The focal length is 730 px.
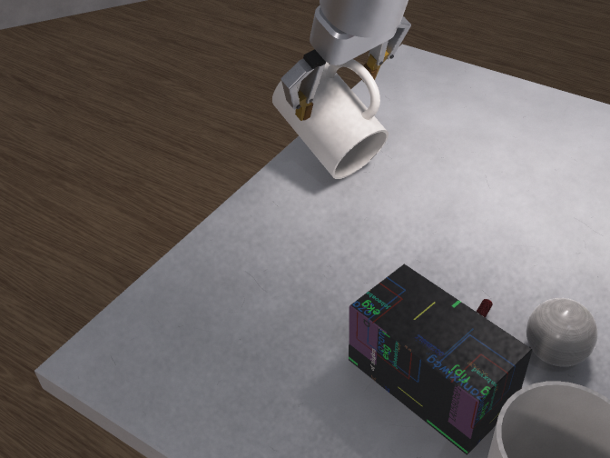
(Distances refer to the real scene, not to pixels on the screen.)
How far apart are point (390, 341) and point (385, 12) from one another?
10.39 inches

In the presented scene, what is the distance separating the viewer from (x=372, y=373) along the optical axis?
60.7 centimetres

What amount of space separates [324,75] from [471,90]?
25.2 centimetres

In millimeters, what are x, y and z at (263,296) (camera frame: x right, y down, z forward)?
(-38, 63, 685)

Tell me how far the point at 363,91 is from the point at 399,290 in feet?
1.359

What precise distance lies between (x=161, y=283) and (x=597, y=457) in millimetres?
409

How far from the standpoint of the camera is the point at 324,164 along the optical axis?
769 millimetres

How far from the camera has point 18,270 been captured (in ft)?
5.154

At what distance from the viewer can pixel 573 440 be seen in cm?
50.3

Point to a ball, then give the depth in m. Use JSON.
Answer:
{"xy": [562, 332], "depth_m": 0.580}

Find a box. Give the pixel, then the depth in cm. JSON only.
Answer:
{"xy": [436, 355], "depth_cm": 54.0}

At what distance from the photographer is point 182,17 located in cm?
239.3

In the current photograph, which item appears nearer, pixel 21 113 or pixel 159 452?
pixel 159 452

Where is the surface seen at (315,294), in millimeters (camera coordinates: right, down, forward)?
(10, 61, 684)

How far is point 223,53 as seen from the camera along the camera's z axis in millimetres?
2218

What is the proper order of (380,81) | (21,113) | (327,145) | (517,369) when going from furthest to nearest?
(21,113) > (380,81) > (327,145) > (517,369)

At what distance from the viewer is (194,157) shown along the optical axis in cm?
184.1

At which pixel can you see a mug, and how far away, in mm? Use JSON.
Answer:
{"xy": [339, 121], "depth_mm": 747}

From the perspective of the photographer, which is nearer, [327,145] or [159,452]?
[159,452]

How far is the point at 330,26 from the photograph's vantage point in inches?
24.54
